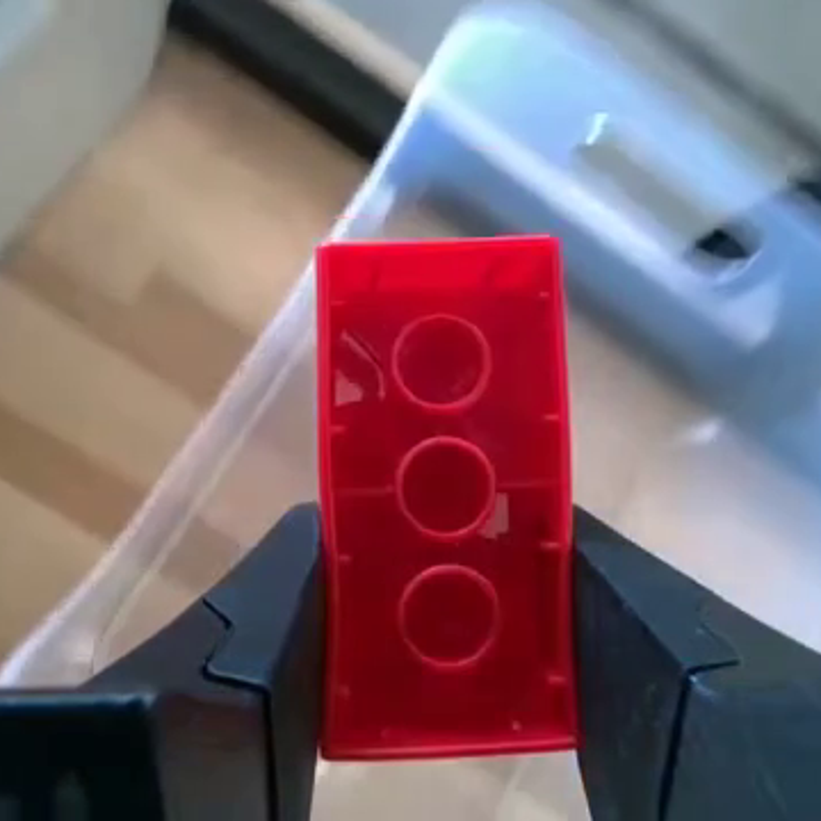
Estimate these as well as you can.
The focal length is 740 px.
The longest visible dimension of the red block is 6.4 centimetres.
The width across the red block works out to 3.1 centimetres.
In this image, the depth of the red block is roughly 9.3 centimetres.
